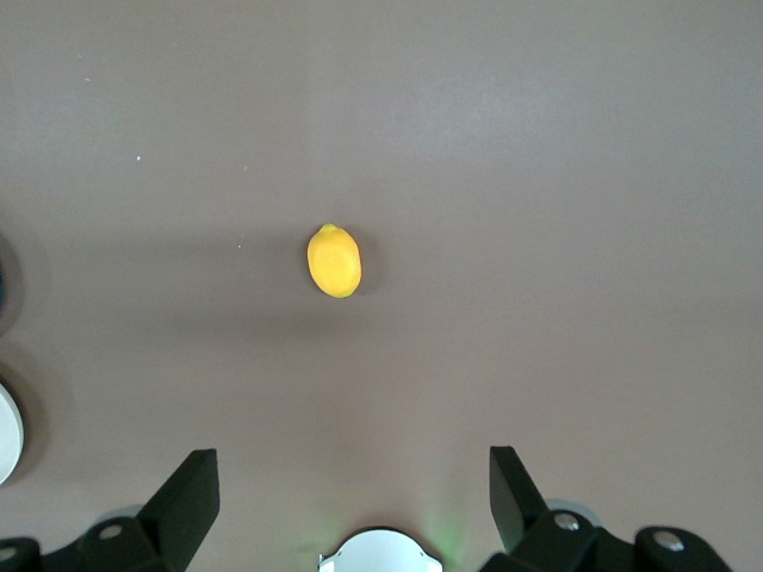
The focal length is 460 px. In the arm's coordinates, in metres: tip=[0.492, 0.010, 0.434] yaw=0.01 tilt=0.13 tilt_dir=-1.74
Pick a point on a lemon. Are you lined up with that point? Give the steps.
Lemon: at (332, 249)
Going straight down, the gripper lands at: (380, 252)
Error right in the image: about -0.055 m
Error up in the image: about 0.012 m
Image right, in the arm's axes = (cos(yaw), sin(yaw)) = (cos(0.01), sin(0.01)) = (1.000, 0.010)
Image up, in the arm's axes = (-sin(yaw), cos(yaw)) = (-0.010, 1.000)
Move = error right * image right + error up * image up = -0.055 * (1.000, 0.010) + 0.012 * (-0.010, 1.000) = (-0.055, 0.011) m
New position = tip + move = (0.492, 0.010) + (-0.055, 0.011) = (0.437, 0.021) m
Distance to move = sqrt((-0.055)^2 + 0.011^2) = 0.056 m
Lined up (within 0.02 m)? 0.056 >= 0.02, so no
